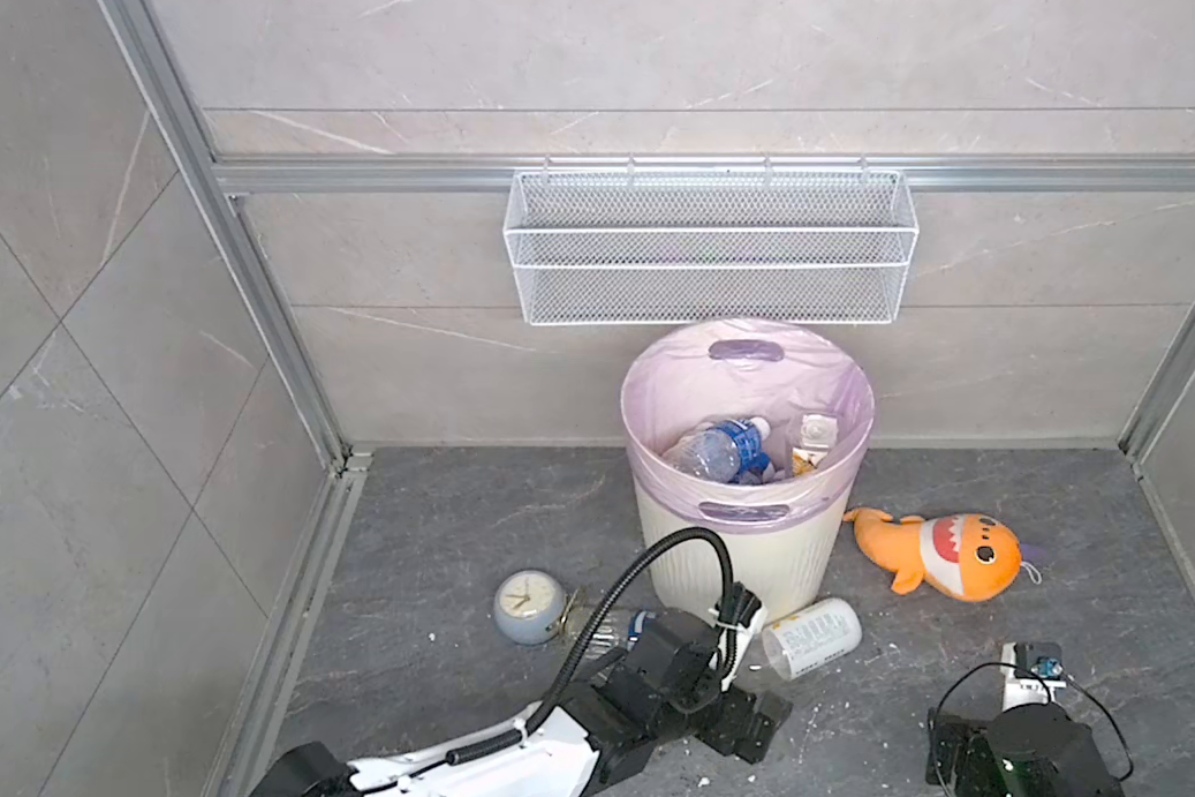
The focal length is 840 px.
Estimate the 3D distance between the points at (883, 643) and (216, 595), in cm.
79.4
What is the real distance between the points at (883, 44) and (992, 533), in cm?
55.1
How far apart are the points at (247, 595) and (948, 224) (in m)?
0.973
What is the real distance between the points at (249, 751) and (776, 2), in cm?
97.1
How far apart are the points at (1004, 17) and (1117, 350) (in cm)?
49.0
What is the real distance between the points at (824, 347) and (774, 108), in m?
0.254
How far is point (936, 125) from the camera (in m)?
0.902
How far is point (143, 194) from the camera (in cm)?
85.7
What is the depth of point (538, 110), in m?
0.889
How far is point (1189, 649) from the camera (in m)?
1.024
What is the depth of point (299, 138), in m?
0.908
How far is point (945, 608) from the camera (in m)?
1.050
